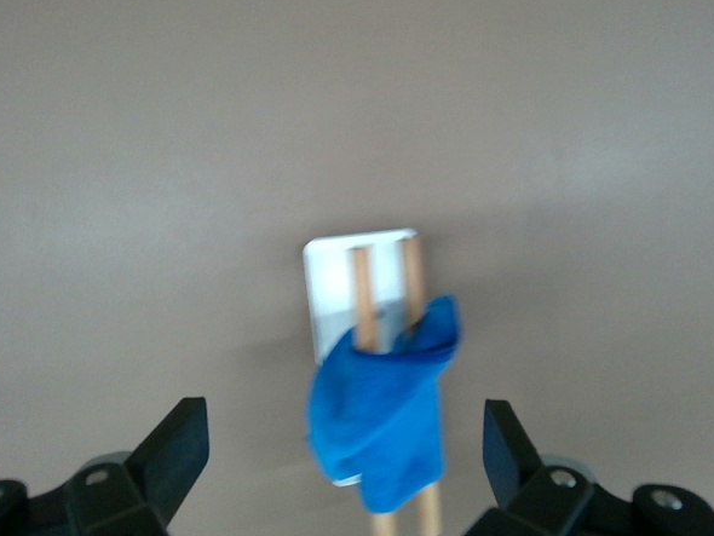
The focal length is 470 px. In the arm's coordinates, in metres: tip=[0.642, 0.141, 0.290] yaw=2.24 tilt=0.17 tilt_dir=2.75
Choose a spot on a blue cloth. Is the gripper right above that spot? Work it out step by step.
Blue cloth: at (373, 408)
Where the gripper would land: (322, 315)
Error right in the picture ≈ 0.029 m
Error up in the picture ≈ -0.045 m
Picture right, in the arm's axes = (cos(yaw), sin(yaw)) = (cos(2.24), sin(2.24)) = (-0.620, 0.784)
Picture up, in the arm's axes = (-sin(yaw), cos(yaw)) = (-0.784, -0.620)
Move = error right × picture right + error up × picture up = 0.029 × (-0.620, 0.784) + (-0.045) × (-0.784, -0.620) = (0.017, 0.051) m
Target = tip + move = (0.642, 0.141) + (0.017, 0.051) = (0.659, 0.192) m
Distance to move = √(0.017² + 0.051²) = 0.054 m
Lined up (within 0.02 m)? 0.054 ≥ 0.02, so no
